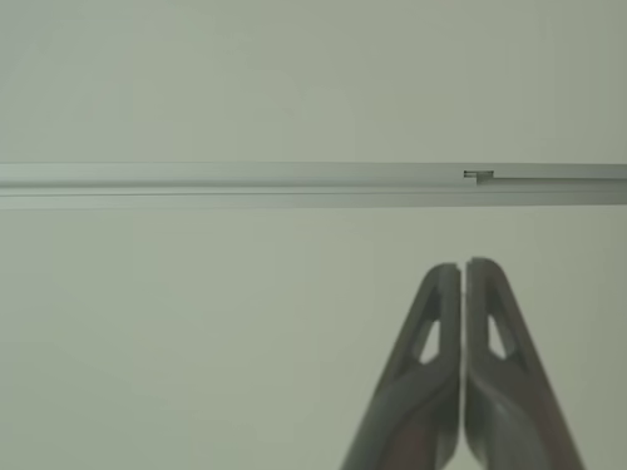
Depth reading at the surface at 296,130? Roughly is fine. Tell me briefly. It's 0.74 metres away.
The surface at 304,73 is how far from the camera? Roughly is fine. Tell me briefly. Looks like 0.71 metres.
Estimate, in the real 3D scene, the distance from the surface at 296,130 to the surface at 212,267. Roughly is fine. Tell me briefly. About 0.24 metres, straight-line.
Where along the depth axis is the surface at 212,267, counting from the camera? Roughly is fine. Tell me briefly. That's 0.87 metres.
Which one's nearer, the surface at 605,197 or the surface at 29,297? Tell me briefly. The surface at 605,197 is closest.
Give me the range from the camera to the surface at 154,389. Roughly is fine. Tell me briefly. It's roughly 0.99 metres from the lens.
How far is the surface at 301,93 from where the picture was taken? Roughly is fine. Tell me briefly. 0.72 metres or so.
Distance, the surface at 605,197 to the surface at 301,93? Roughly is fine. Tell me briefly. It comes to 0.38 metres.
